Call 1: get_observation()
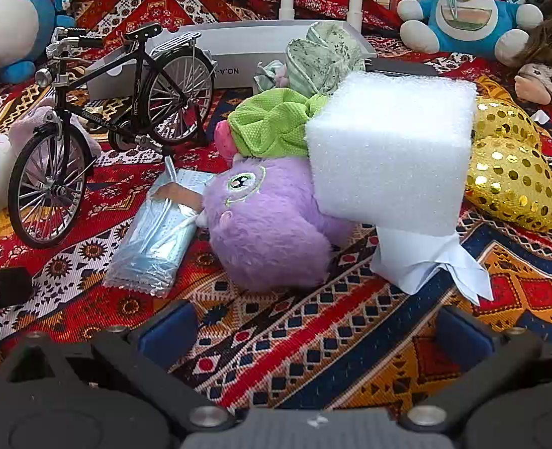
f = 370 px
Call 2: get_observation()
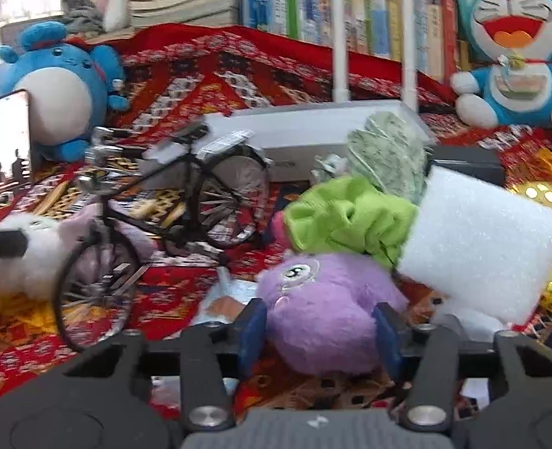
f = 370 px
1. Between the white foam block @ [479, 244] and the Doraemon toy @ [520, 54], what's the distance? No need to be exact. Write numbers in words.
Forty-two centimetres
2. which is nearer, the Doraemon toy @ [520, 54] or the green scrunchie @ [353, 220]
The green scrunchie
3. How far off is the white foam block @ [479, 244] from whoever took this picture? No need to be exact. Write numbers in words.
Fourteen centimetres
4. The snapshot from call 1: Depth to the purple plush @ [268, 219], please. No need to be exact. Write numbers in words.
Sixteen centimetres
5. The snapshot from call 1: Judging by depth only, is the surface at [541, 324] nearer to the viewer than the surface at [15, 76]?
Yes
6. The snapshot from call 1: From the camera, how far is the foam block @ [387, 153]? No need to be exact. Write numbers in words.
Thirteen centimetres
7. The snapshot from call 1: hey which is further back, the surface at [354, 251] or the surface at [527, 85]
The surface at [527, 85]
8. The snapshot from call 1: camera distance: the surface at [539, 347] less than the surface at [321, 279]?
Yes
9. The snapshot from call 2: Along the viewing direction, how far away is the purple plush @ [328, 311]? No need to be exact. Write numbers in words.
Thirteen centimetres
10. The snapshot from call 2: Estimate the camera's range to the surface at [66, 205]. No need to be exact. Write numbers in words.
Thirty-nine centimetres
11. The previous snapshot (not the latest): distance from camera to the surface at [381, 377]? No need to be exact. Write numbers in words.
Thirteen centimetres
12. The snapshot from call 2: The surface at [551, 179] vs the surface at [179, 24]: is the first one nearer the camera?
Yes
